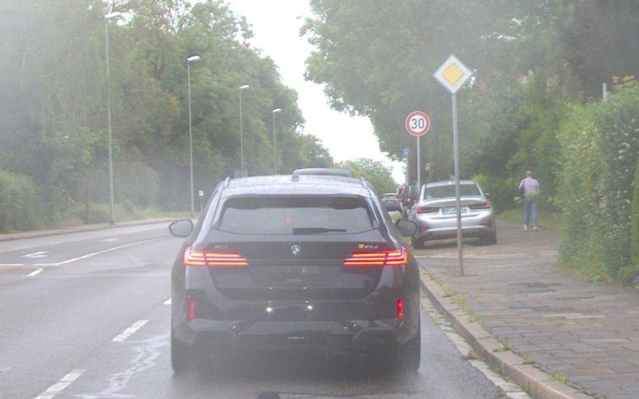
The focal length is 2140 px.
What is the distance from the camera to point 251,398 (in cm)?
1502

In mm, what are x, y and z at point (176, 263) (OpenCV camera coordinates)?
(-1007, 450, 15089)

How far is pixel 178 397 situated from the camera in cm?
1501

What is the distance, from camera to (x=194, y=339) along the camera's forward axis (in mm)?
15113

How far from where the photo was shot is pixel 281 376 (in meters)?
15.1

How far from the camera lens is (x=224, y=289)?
49.3 ft

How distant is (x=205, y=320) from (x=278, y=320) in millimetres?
536

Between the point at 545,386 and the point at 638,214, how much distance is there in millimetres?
11961

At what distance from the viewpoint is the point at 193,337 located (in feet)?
49.5

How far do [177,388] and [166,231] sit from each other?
1105mm

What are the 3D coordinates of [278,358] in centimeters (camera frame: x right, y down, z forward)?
(-28, 111, 1505)

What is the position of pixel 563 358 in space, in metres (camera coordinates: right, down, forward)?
(1.85, 1.20, 16.26)

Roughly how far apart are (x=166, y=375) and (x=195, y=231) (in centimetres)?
103

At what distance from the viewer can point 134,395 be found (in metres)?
14.9

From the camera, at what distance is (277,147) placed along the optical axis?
1512 cm

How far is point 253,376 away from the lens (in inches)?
593

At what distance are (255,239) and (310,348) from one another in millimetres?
865
